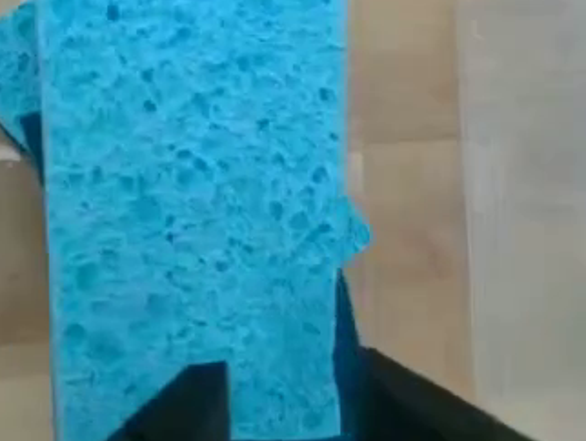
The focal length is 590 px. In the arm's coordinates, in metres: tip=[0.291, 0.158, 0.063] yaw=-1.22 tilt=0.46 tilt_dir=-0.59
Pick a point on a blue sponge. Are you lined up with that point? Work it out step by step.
Blue sponge: pixel (186, 206)
Spot straight below the gripper: (283, 369)
Gap right in the picture ≈ -0.020 m
Gap up in the picture ≈ 0.030 m
Picture right, in the arm's axes = (cos(yaw), sin(yaw)) = (cos(-1.22), sin(-1.22)) = (0.344, -0.939)
Picture up, in the arm's axes = (-sin(yaw), cos(yaw)) = (0.939, 0.344)
Move = gap right × picture right + gap up × picture up = -0.020 × (0.344, -0.939) + 0.030 × (0.939, 0.344) = (0.021, 0.029) m
Target = tip + move = (0.291, 0.158) + (0.021, 0.029) = (0.312, 0.187) m
Length of the move = √(0.021² + 0.029²) = 0.036 m
Lined up (within 0.02 m)? 0.036 ≥ 0.02, so no
